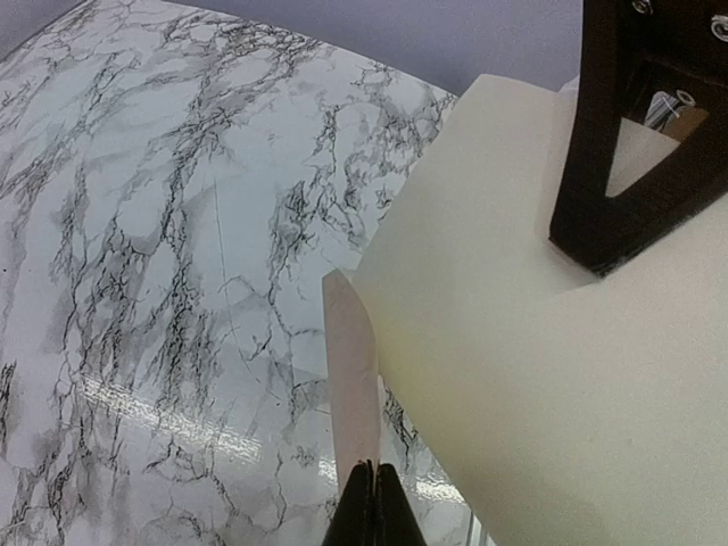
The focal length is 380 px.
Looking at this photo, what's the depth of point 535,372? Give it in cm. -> 8.3 centimeters
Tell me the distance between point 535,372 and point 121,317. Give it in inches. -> 11.1 inches
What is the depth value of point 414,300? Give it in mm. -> 119 millimeters
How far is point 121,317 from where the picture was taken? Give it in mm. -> 249 millimeters
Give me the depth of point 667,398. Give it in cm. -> 5.8 centimeters
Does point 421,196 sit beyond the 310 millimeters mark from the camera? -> no
